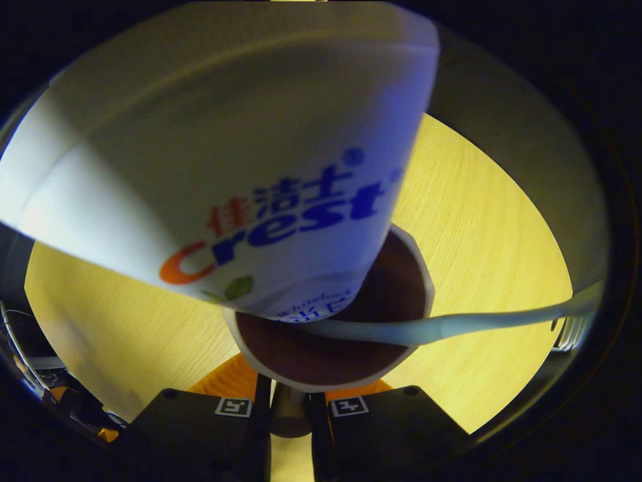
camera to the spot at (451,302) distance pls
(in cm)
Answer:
From the viewpoint of this photo, the spot at (451,302) is 18.8 centimetres away.
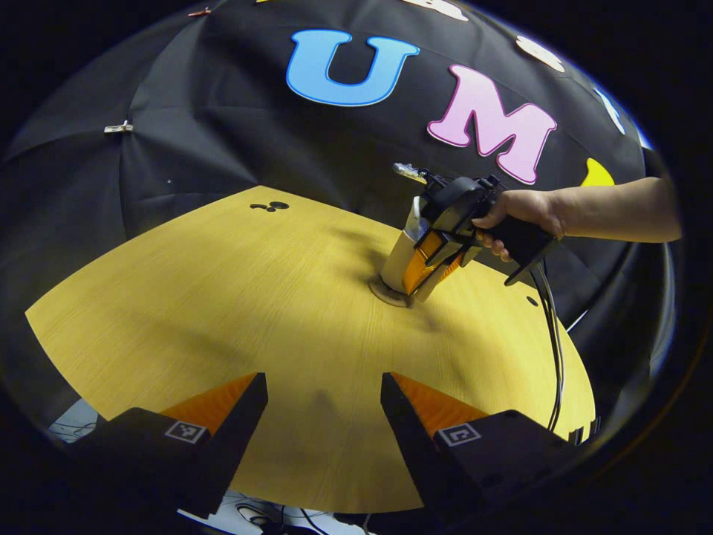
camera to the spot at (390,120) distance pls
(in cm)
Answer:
From the viewpoint of this photo, the spot at (390,120) is 48.1 centimetres away.
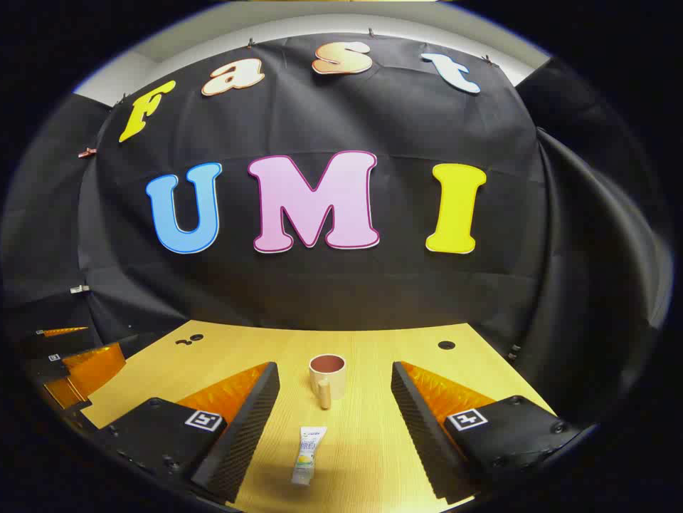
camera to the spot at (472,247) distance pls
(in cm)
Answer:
From the viewpoint of this photo, the spot at (472,247) is 63.4 centimetres away.
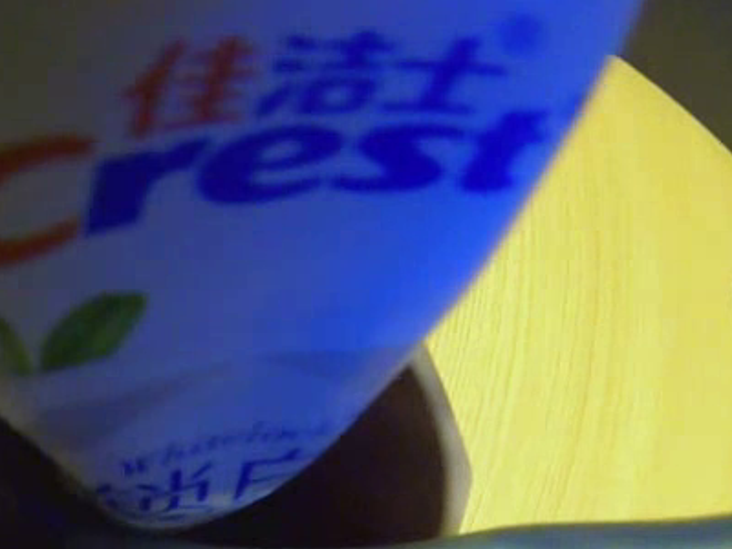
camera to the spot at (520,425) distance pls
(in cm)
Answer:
From the viewpoint of this photo, the spot at (520,425) is 21.4 centimetres away.
